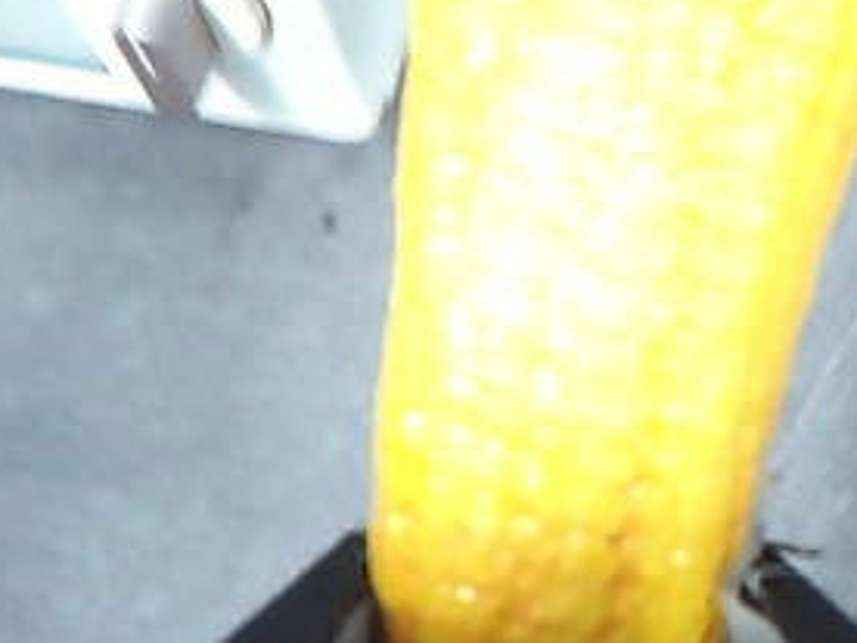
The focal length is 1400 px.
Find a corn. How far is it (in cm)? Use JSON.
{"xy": [656, 4], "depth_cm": 11.9}
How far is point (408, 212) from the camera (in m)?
0.131
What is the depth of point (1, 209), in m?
0.369
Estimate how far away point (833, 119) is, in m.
0.123
